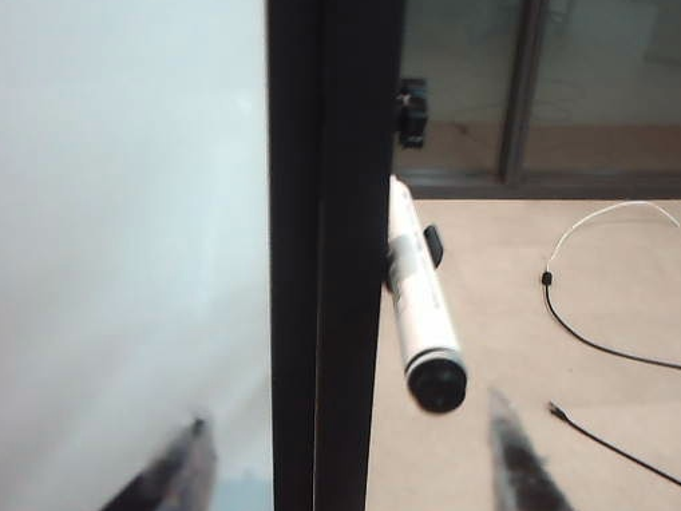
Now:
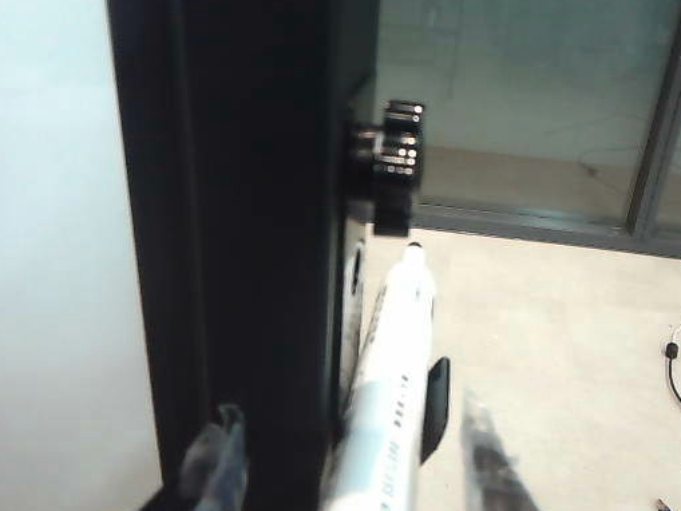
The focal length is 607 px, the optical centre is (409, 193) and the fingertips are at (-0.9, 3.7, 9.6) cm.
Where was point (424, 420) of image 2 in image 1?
[431, 252]
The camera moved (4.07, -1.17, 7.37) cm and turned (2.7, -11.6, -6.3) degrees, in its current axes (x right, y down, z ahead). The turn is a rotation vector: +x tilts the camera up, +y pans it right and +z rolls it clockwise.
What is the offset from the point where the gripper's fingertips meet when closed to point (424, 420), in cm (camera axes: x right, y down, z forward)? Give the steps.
Same point in image 1: (431, 252)
Lens distortion: small
With the camera's turn undone = (431, 252) rotated by (-2.7, 11.6, 6.3) degrees = (548, 292)
Parallax in y = 292 − 420 = -128 px
Pixels from centre = 292 − 193 = 99 px
Depth = (focal length × move down − pixels from centre × move ahead) ÷ parallax = (607 × (-1.17) − 99 × 7.37) ÷ (-128) = (-710.19 − 729.63) ÷ (-128) = -1439.82 ÷ (-128) = 11.2 cm
Right of the camera = (x − centre x) × depth ÷ focal length = (424 − 409) × 11.2 ÷ 607 = 0.3 cm
Down from the camera = (y − centre y) × depth ÷ focal length = (420 − 193) × 11.2 ÷ 607 = 4.2 cm
Offset = (right, down, depth) − fingertips = (0.3, 4.2, 11.2) − (-0.9, 3.7, 9.6) = (1.2, 0.5, 1.6) cm
If I closed now, would that point be between the fingertips? maybe
